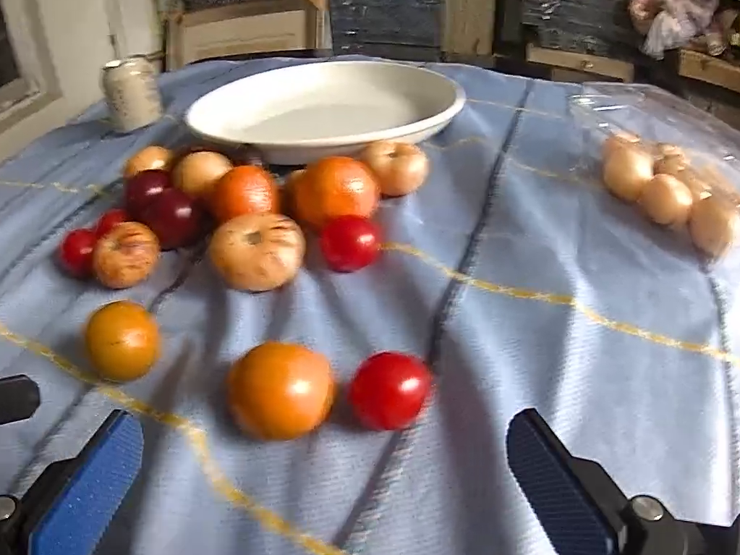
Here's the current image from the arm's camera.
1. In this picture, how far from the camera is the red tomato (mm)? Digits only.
162
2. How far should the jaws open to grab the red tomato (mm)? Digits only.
33
